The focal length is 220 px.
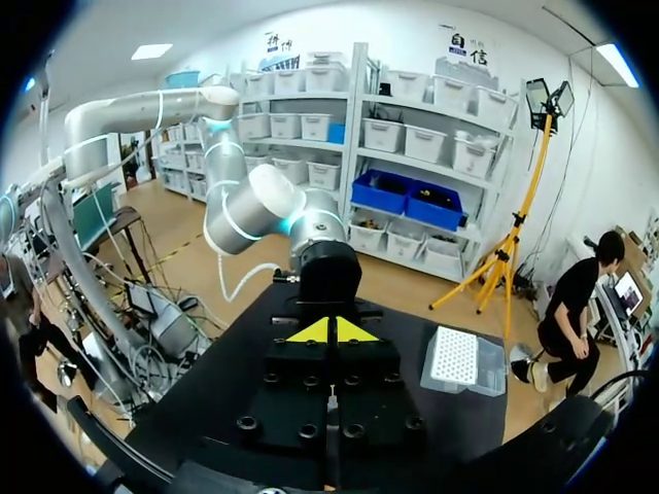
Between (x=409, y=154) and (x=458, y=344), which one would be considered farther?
(x=409, y=154)

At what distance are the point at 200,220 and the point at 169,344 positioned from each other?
1.914 meters

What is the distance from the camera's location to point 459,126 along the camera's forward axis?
1390mm

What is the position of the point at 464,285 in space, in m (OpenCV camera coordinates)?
(0.986, 0.339, 1.398)

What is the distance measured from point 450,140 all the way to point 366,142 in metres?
0.641

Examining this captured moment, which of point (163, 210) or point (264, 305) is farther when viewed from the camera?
point (163, 210)

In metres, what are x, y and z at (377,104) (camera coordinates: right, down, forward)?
(0.378, -1.179, 1.595)

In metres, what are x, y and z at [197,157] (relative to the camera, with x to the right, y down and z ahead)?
(-1.833, -1.109, 2.353)

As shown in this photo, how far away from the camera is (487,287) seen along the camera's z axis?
141.4 cm

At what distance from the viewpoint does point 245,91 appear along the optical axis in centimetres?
165.8

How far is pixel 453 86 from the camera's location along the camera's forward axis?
39.91 inches

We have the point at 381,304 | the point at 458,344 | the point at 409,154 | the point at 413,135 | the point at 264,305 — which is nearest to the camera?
the point at 458,344

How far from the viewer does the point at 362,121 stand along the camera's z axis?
1.454 meters

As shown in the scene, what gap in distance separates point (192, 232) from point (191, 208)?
75.6 cm

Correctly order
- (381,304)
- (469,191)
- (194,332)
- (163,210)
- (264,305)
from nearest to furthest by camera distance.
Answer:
(264,305), (194,332), (381,304), (469,191), (163,210)

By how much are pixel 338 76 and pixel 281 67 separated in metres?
0.970

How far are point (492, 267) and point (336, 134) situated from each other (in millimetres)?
1880

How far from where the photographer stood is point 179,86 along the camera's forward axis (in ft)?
6.324

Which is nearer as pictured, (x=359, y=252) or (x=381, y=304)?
(x=381, y=304)

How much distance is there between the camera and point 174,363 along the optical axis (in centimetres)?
83.6

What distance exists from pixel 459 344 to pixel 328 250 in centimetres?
37.2

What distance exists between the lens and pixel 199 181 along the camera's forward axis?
258.3 cm

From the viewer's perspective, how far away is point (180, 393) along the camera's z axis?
0.899 ft
